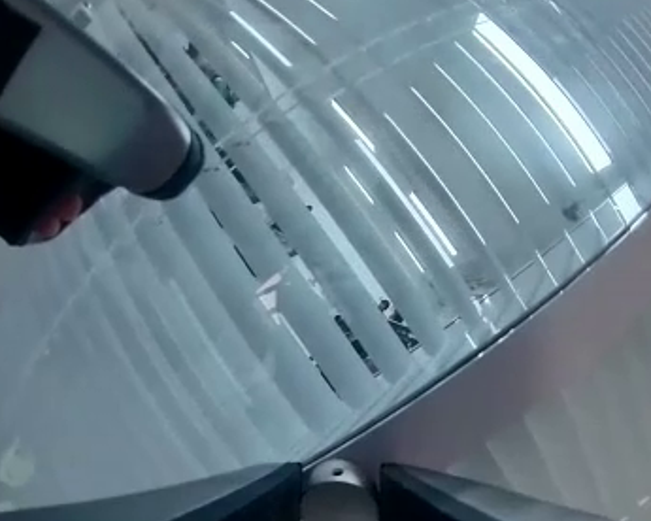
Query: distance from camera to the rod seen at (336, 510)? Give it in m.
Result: The rod seen at (336, 510) appears at a camera distance of 0.079 m.
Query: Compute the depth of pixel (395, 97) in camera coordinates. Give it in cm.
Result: Pixel (395, 97) sits 15.8 cm from the camera.
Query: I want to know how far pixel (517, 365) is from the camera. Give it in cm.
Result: The z-distance from the camera to pixel (517, 365) is 9.2 cm.
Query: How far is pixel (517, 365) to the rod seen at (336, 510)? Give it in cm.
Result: From pixel (517, 365) to the rod seen at (336, 510) it is 9.0 cm.
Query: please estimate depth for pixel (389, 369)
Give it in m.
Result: Pixel (389, 369) appears at a camera distance of 0.132 m.
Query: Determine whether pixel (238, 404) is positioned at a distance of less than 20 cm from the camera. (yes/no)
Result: yes
